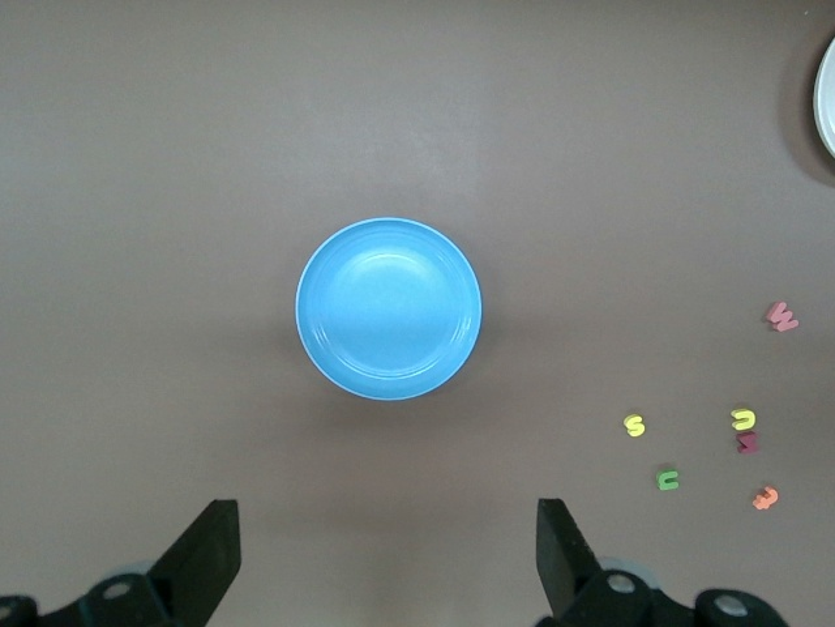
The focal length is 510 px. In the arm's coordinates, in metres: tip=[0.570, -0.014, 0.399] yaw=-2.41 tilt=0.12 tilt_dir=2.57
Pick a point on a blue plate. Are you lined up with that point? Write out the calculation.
Blue plate: at (386, 297)
Where the gripper would land: (400, 300)
Offset right in the picture: about -0.015 m
Offset up in the picture: about 0.004 m
Picture right, in the arm's axes = (cos(yaw), sin(yaw)) = (cos(-2.41), sin(-2.41)) = (-0.744, -0.668)
Picture up, in the arm's axes = (-sin(yaw), cos(yaw)) = (0.668, -0.744)
Move = offset right * picture right + offset up * picture up = -0.015 * (-0.744, -0.668) + 0.004 * (0.668, -0.744) = (0.014, 0.007) m
New position = tip + move = (0.570, -0.014) + (0.014, 0.007) = (0.584, -0.007) m
Distance to move = sqrt(0.014^2 + 0.007^2) = 0.016 m
Lined up (within 0.02 m)? 0.016 < 0.02, so yes
